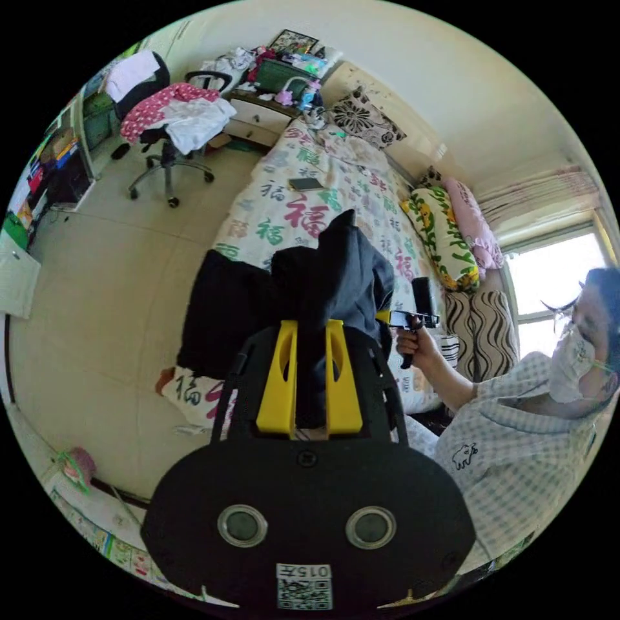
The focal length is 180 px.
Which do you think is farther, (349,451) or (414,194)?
(414,194)

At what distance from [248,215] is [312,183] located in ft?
1.51

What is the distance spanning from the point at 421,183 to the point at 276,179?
6.414ft

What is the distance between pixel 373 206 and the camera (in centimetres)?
107.3

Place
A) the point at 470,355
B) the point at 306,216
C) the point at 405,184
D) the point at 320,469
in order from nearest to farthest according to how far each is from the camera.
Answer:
the point at 320,469
the point at 306,216
the point at 470,355
the point at 405,184

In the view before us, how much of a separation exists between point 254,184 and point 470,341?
6.072 ft

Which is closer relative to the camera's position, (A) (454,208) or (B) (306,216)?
(B) (306,216)

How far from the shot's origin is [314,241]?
753 mm

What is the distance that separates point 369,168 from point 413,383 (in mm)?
1651

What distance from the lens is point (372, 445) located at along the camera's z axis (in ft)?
0.16

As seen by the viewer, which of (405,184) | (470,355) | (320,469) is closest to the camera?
(320,469)

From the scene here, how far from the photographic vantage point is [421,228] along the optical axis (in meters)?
1.32

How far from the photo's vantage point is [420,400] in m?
0.94

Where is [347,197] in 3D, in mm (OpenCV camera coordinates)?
(220, -731, 959)

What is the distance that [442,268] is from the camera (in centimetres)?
130.1

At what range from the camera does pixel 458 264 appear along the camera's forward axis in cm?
114.1

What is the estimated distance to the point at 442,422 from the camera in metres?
1.04

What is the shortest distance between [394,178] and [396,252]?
111.9 cm

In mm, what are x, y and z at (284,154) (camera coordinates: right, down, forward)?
(-161, -945, 797)

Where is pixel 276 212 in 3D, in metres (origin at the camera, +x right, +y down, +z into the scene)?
(-0.153, -0.444, 0.693)

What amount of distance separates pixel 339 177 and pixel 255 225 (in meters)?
0.76

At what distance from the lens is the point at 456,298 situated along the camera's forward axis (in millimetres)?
1337
